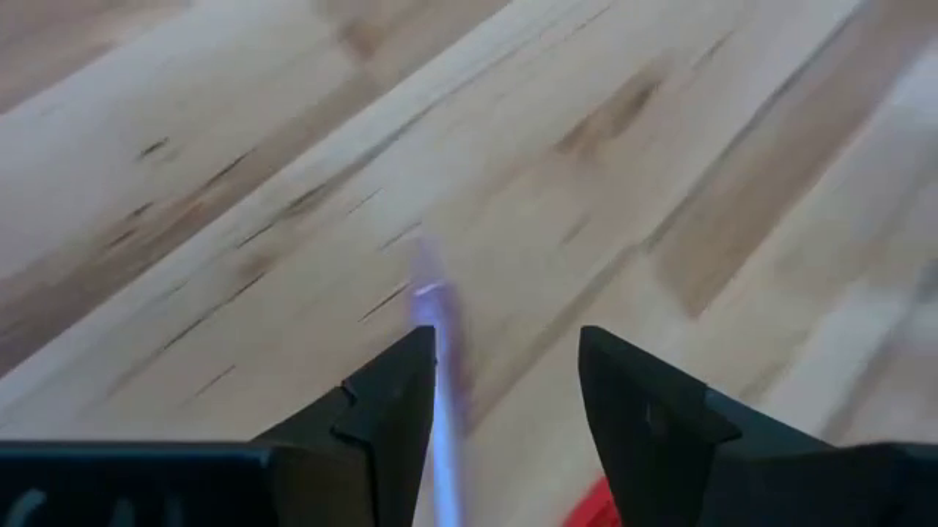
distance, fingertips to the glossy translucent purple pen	4.0 cm
